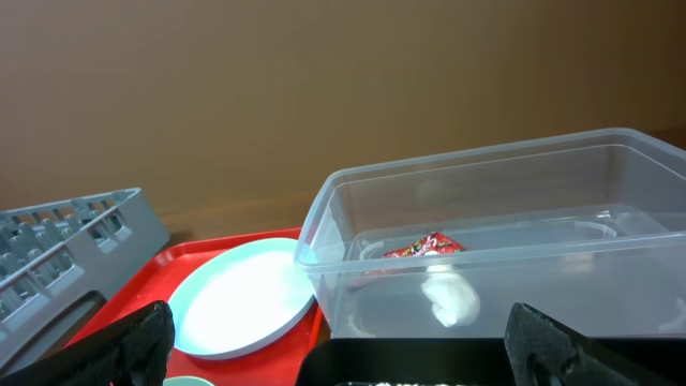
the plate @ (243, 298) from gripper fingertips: 337 millimeters
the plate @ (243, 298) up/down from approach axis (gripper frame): down by 207 millimeters
